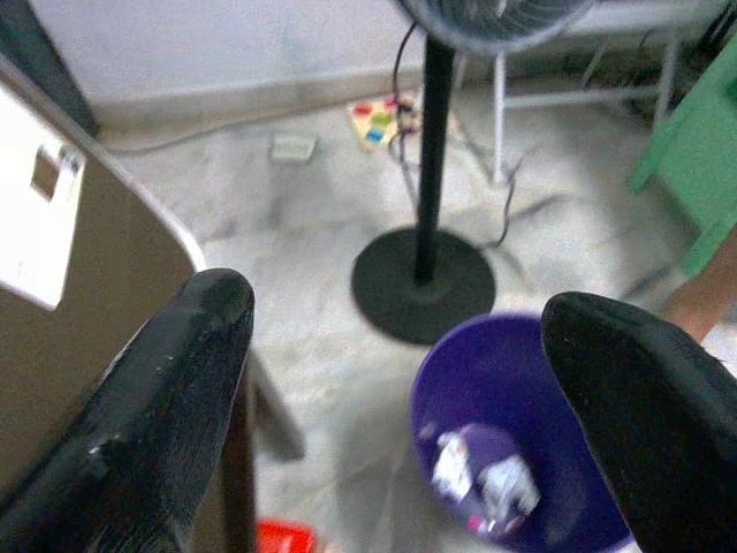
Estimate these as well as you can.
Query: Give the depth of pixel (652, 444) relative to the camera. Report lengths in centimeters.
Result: I'd estimate 6.8 cm.
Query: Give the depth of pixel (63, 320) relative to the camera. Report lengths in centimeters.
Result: I'd estimate 18.8 cm.
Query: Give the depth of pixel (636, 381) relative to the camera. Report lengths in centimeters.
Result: I'd estimate 7.1 cm.
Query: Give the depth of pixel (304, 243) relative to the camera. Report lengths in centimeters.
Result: I'd estimate 101.3 cm.
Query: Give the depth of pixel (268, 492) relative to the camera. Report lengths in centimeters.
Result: I'd estimate 74.1 cm.
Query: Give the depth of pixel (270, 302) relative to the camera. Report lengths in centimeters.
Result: I'd estimate 93.1 cm.
